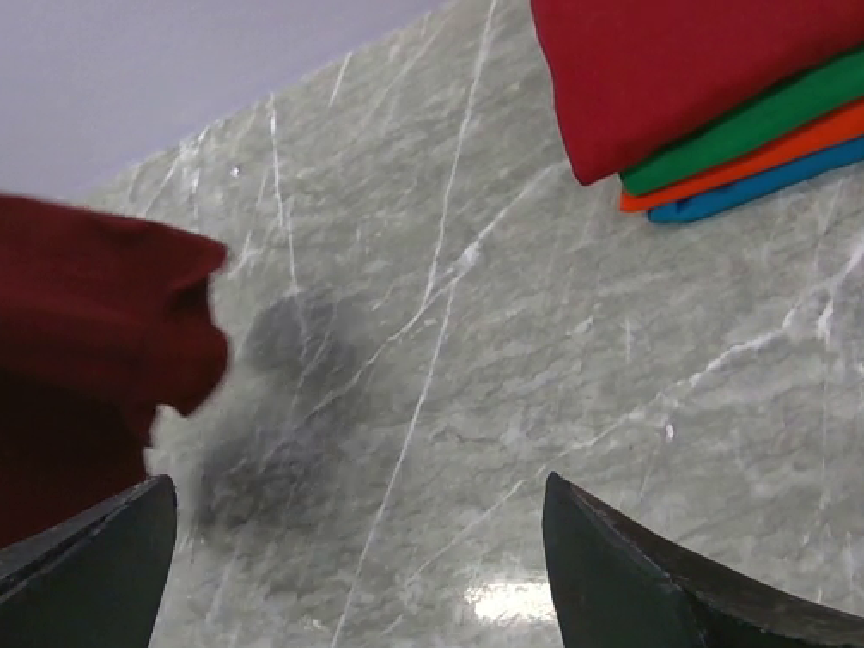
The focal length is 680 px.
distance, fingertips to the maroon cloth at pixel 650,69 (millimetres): 303
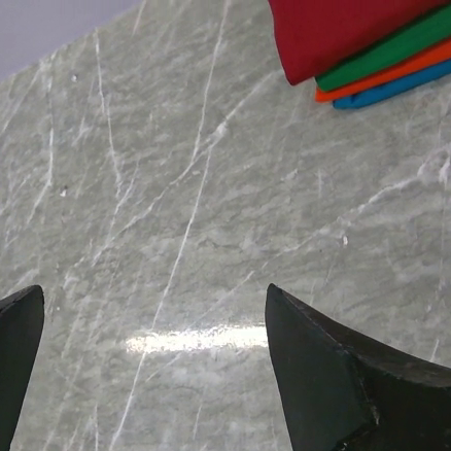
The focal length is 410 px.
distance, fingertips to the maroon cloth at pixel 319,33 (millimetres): 285
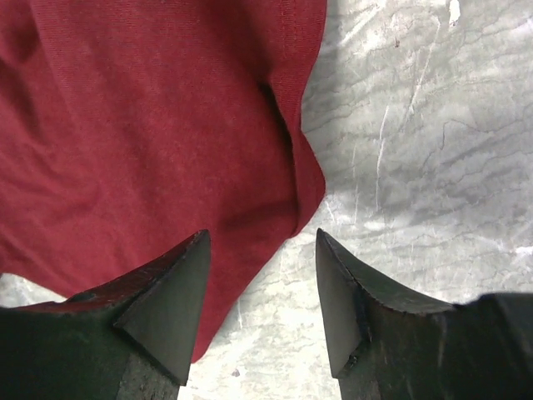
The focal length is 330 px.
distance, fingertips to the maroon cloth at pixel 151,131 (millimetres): 68
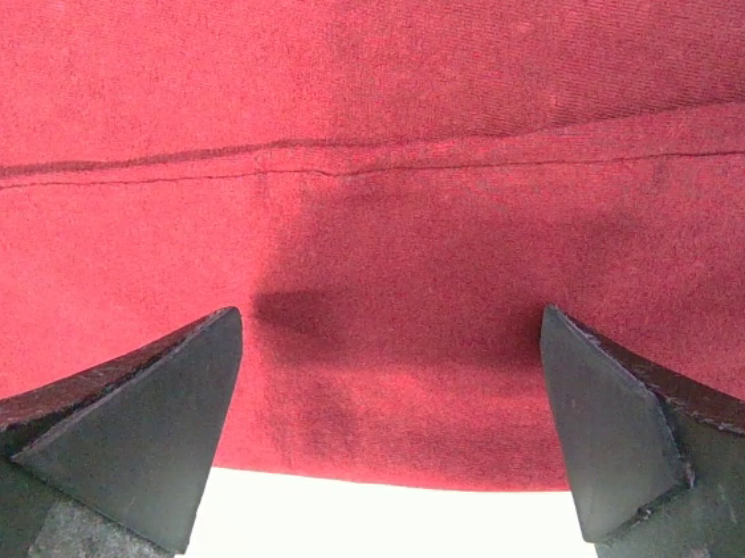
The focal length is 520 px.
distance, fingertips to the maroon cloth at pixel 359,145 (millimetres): 50
